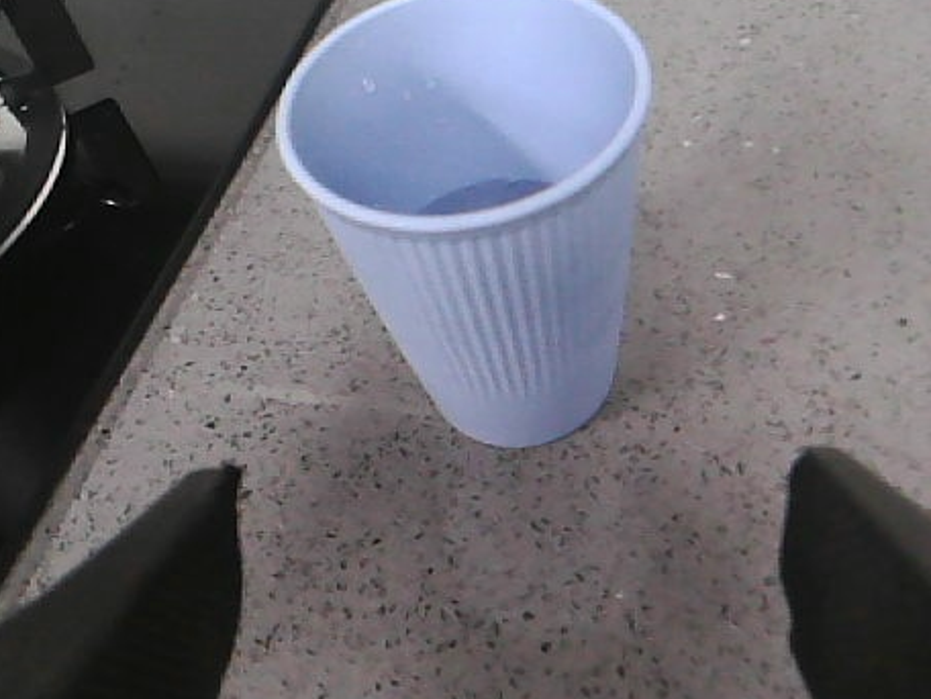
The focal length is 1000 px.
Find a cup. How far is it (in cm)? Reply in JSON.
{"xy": [460, 125], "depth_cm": 25.5}
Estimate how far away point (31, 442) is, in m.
0.30
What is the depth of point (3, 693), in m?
0.07
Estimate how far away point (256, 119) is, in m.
0.38
